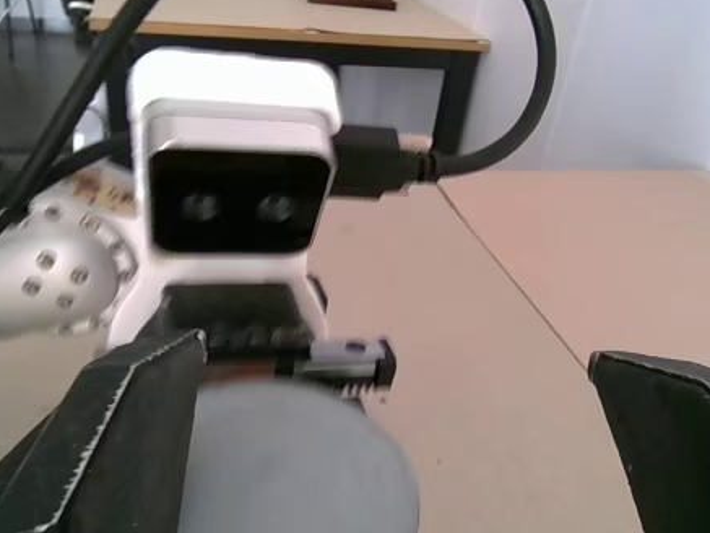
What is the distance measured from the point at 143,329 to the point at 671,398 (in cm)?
15.0

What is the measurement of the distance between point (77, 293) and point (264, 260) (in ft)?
0.413

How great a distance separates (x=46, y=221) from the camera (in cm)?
25.4

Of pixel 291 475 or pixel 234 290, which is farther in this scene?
pixel 234 290

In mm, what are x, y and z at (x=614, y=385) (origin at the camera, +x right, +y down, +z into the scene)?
(38, 18, 94)

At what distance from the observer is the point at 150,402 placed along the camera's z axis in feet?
0.247

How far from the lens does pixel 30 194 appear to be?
6.43 inches

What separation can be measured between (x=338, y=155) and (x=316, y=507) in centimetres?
9.5

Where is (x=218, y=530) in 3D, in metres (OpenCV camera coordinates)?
(-0.021, 0.040, 0.094)

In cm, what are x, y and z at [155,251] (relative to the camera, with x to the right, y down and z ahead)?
(-5.0, -0.4, 16.0)

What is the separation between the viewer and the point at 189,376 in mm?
90

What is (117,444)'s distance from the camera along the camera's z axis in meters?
0.066

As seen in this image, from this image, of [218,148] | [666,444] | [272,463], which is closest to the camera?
[666,444]

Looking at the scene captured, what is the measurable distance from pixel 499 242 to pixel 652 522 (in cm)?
52.2

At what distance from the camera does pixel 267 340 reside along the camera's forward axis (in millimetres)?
160

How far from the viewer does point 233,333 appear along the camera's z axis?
0.517 feet

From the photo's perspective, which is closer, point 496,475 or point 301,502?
point 301,502

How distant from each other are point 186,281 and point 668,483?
0.409 ft

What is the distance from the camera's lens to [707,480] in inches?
2.81

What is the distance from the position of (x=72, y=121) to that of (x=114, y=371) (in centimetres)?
9.8

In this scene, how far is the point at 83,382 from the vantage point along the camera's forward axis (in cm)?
7.1

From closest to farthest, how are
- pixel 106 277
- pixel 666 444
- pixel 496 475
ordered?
1. pixel 666 444
2. pixel 106 277
3. pixel 496 475

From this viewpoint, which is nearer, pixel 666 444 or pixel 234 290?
pixel 666 444
